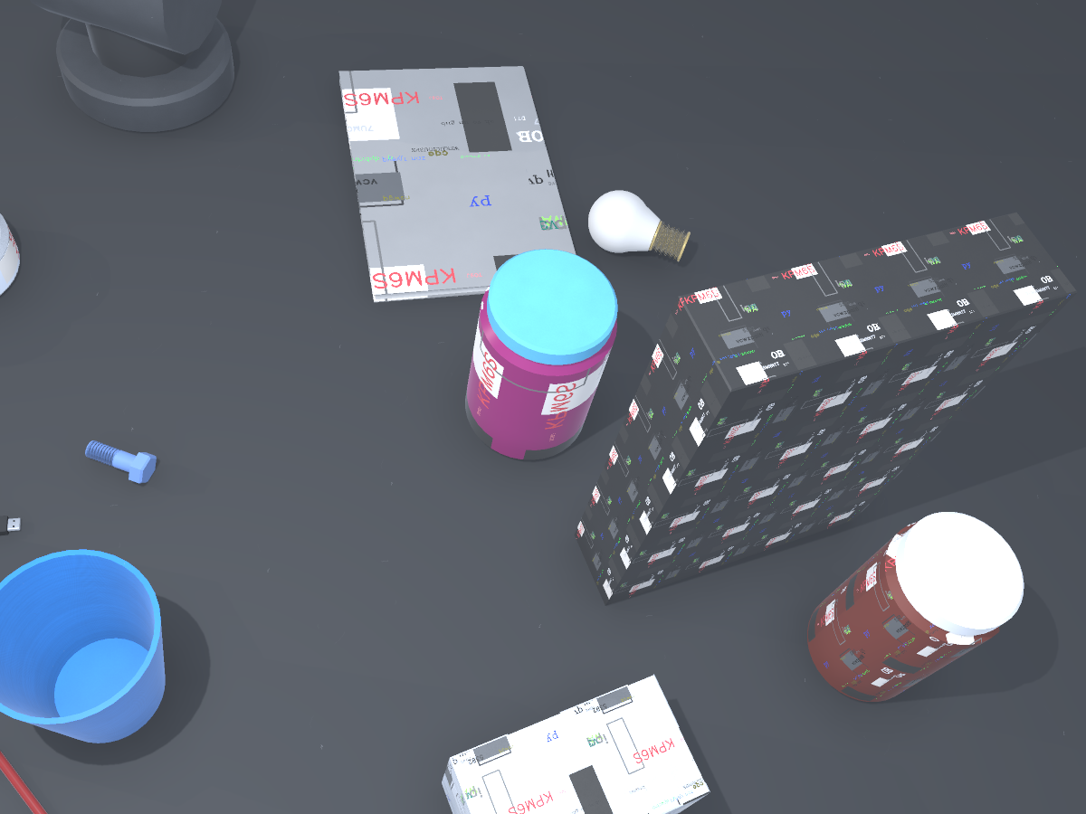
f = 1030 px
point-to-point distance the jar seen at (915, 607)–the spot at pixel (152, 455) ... 0.479 meters.
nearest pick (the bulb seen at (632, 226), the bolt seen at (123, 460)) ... The bolt.
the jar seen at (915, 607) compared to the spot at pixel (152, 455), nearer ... The jar seen at (915, 607).
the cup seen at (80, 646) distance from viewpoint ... 0.610 meters.
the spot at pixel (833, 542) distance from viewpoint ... 0.728 meters.
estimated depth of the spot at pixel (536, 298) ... 0.628 meters.
